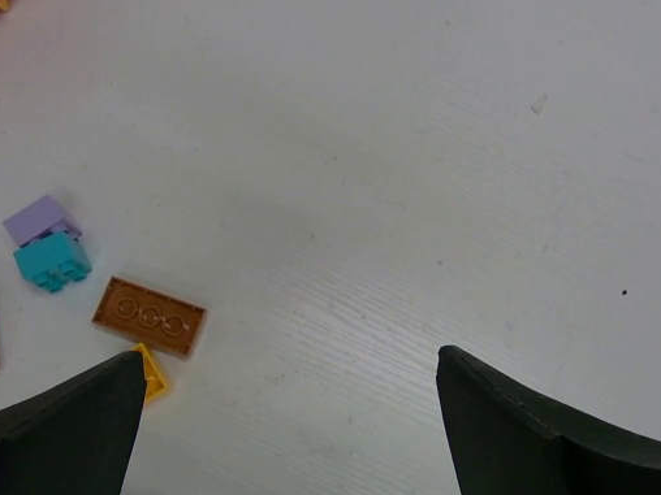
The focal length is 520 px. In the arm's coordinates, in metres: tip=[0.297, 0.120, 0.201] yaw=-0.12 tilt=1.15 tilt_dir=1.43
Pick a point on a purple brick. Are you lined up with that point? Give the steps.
Purple brick: at (43, 217)
Where the gripper would land, going straight down: (286, 402)
Error right in the image ≈ -0.147 m
Error up in the image ≈ 0.106 m
Image right, in the arm's axes = (cos(yaw), sin(yaw)) = (cos(-0.12), sin(-0.12)) = (0.993, -0.120)
Image up, in the arm's axes = (-sin(yaw), cos(yaw)) = (0.120, 0.993)
Move = error right × image right + error up × image up = -0.147 × (0.993, -0.120) + 0.106 × (0.120, 0.993) = (-0.133, 0.123) m
Target = tip + move = (0.297, 0.120) + (-0.133, 0.123) = (0.164, 0.243) m
Length of the move = √((-0.133)² + 0.123²) = 0.181 m
Lined up (within 0.02 m)? 0.181 ≥ 0.02, so no
